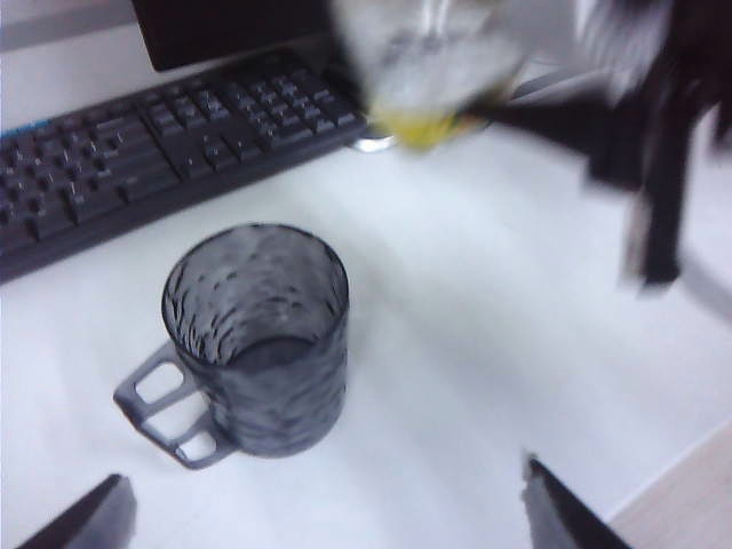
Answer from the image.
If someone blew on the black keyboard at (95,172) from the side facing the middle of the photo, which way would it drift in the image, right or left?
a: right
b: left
b: left
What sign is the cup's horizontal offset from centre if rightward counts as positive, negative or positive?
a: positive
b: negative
b: negative
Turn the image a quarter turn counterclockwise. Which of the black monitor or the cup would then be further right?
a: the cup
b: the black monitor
a: the cup
